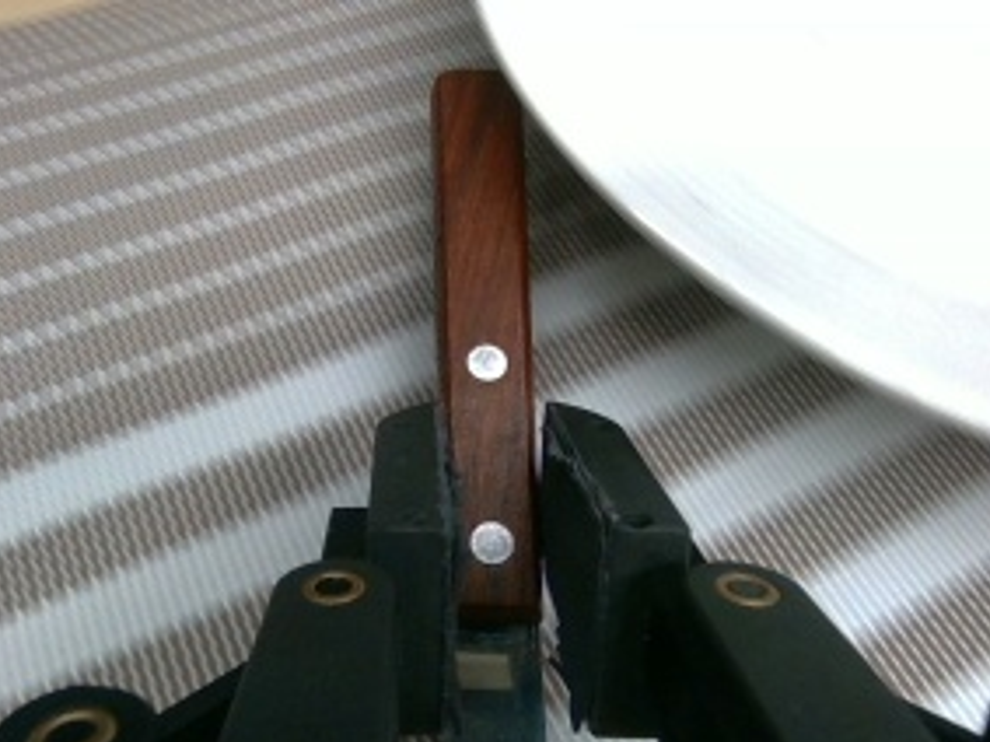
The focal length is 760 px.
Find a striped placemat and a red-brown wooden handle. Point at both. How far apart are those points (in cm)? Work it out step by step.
Striped placemat: pixel (96, 201), depth ≈ 14.7 cm
Red-brown wooden handle: pixel (474, 106), depth ≈ 11.4 cm
Gap in the image plane ≈ 7.2 cm
Depth gap = 14.7 − 11.4 = 3.3 cm
Total distance = √(gap in the image plane² + depth gap²) = √(7.2² + 3.3²) = 7.9 cm
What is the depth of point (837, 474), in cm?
12.7
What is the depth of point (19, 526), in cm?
11.7
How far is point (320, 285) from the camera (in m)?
0.14
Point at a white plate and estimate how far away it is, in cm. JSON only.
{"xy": [893, 159], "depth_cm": 15.4}
